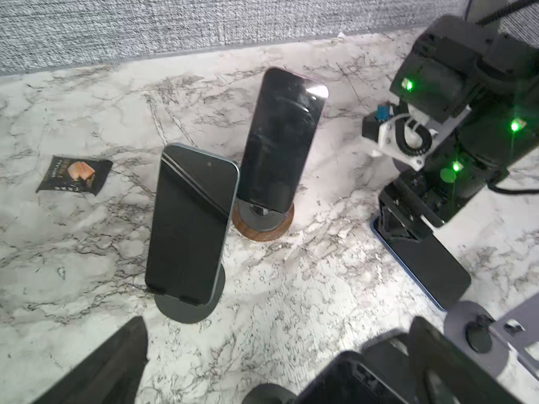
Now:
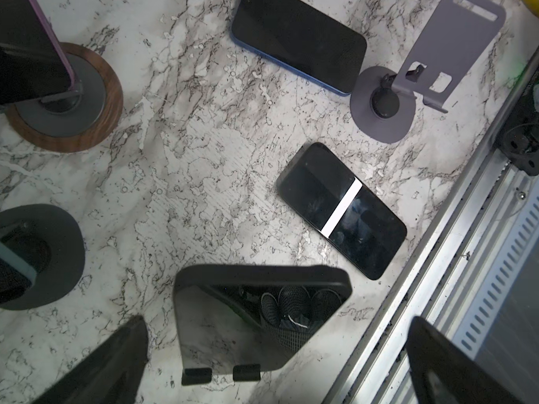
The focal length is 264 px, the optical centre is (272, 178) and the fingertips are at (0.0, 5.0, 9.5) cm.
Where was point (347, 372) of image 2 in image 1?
out of view
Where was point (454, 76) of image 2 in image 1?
out of view
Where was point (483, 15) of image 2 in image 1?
out of view
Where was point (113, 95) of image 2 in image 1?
[288, 221]
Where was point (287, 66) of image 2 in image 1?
[402, 263]
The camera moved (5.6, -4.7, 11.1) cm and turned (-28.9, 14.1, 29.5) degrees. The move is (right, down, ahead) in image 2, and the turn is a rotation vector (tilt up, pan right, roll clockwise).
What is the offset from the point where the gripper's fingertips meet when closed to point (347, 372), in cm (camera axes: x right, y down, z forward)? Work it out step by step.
Same point in image 1: out of view, so can't triangulate
Estimated depth ≈ 28.2 cm
Right of the camera ≈ 8.0 cm
Down from the camera ≈ 19.4 cm
From the fingertips = (right, down, depth) - fingertips = (8.0, 19.4, 28.2) - (0.0, 5.0, 9.5) = (8.0, 14.4, 18.7) cm
Would closing now pinch that exact spot? no
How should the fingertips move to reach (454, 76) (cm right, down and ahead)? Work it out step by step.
Same point in image 1: out of view, so can't triangulate
Estimated depth ≈ 23.8 cm
Right of the camera ≈ 16.4 cm
Down from the camera ≈ -8.7 cm
From the fingertips = (right, down, depth) - fingertips = (16.4, -8.7, 23.8) - (0.0, 5.0, 9.5) = (16.4, -13.7, 14.3) cm
Would closing now pinch that exact spot? no
